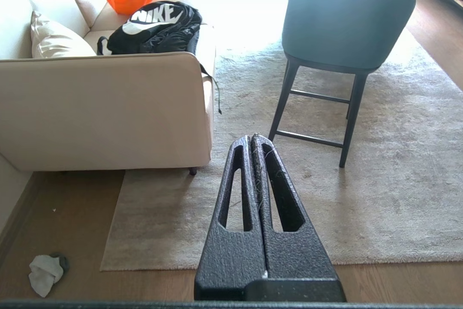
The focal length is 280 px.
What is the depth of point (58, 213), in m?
1.238
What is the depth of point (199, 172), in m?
1.342
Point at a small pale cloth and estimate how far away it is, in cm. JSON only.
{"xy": [46, 268], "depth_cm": 101.1}
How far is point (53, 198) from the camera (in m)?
1.284
